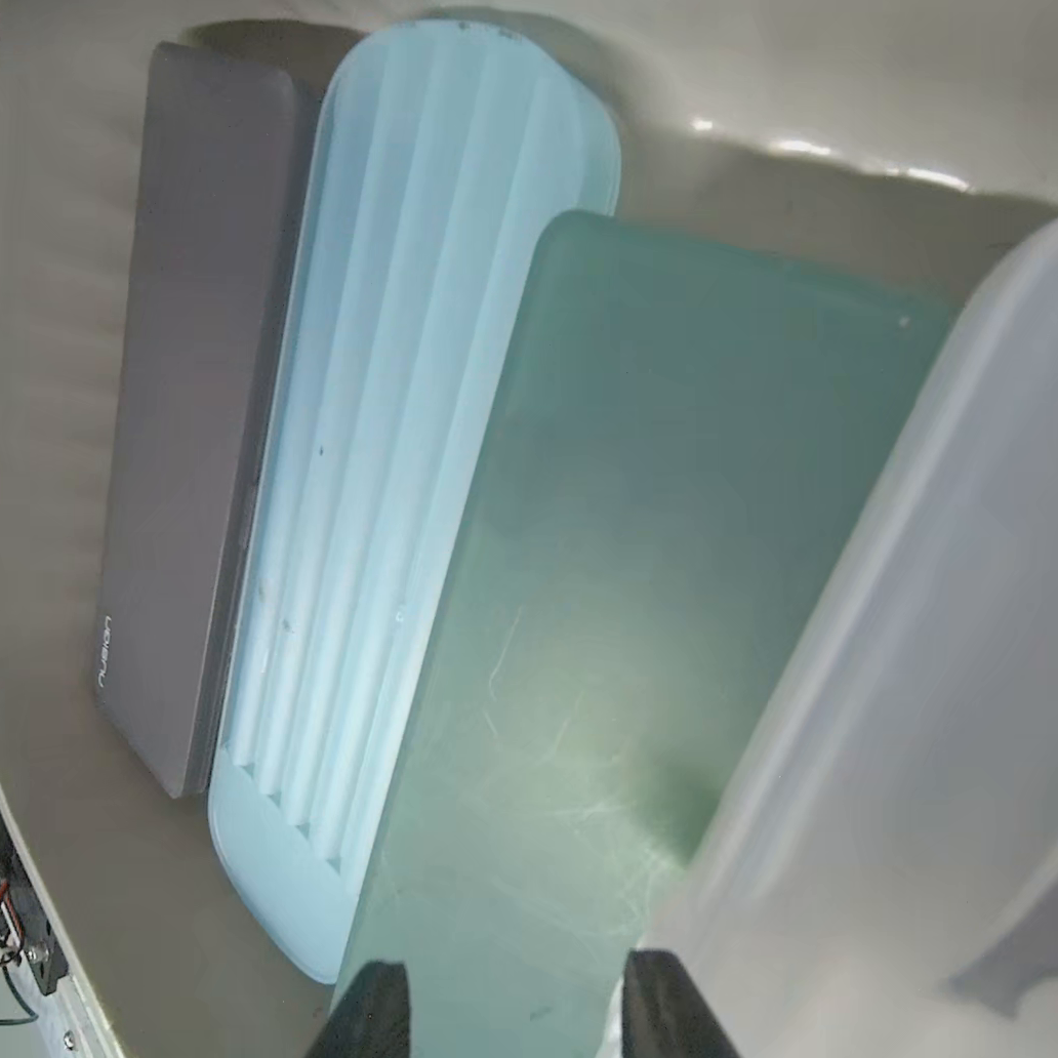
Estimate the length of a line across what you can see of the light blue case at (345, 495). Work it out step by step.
True span ~ 21.5 cm
Edges: (218, 850), (512, 33)
Span in pixels = sqrt((512 - 218)**2 + (850 - 33)**2) = 868 px
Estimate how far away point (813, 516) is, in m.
0.098
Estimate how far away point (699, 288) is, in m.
0.105
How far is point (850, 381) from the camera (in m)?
0.094
